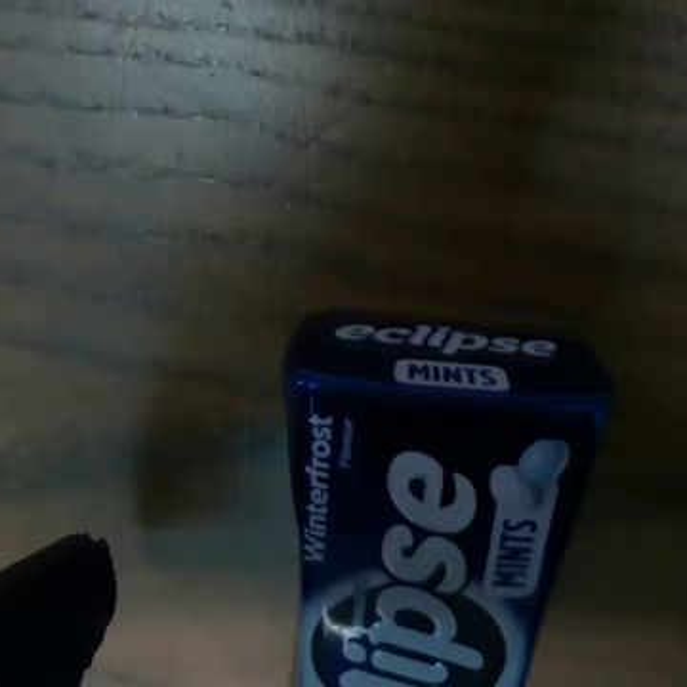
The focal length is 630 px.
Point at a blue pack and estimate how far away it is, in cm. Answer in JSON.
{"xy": [447, 413], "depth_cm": 7.2}
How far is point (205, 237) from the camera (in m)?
0.087
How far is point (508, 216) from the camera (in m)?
0.086
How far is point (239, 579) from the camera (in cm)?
11.2
